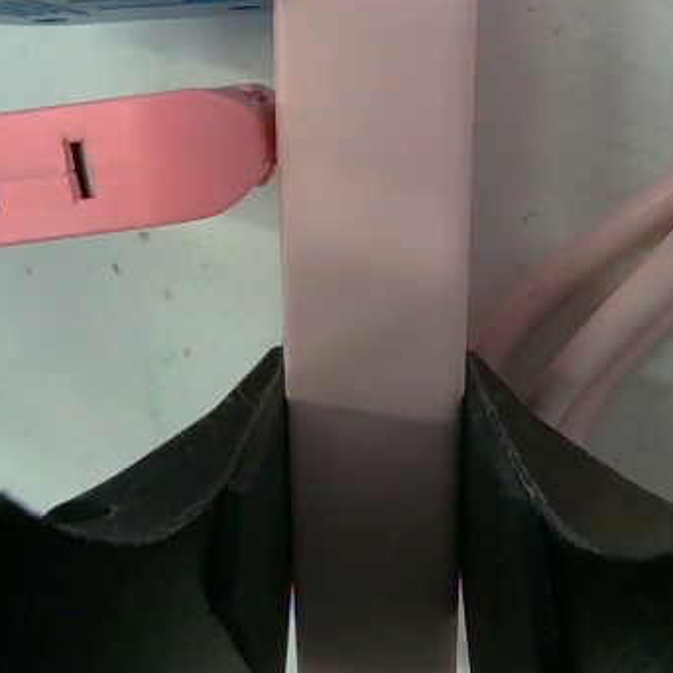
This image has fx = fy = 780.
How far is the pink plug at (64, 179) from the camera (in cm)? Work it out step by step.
Physical span ~ 1.7 cm
Edges: (54, 106), (72, 236)
Span in pixels = sqrt((72 - 54)**2 + (236 - 106)**2) = 131 px
Depth = focal length * physical span / span in pixels = 780 * 1.7 / 131 = 10.1 cm
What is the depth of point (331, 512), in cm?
11.9
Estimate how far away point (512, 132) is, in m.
0.14
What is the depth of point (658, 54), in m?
0.13
